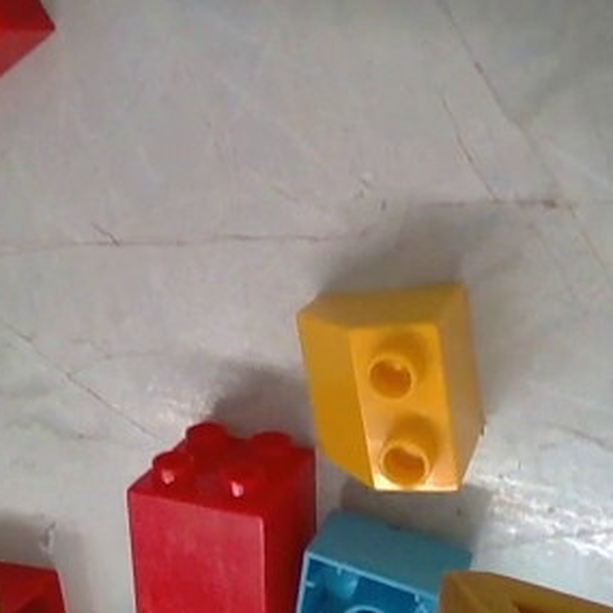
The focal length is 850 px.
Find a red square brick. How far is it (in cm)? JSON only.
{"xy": [222, 538], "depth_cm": 17.1}
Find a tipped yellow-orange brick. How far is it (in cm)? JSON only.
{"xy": [394, 390], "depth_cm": 14.8}
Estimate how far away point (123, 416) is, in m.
0.214
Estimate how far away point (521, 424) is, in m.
0.170
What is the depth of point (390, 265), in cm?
17.3
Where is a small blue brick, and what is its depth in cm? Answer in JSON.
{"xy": [381, 611], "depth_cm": 17.1}
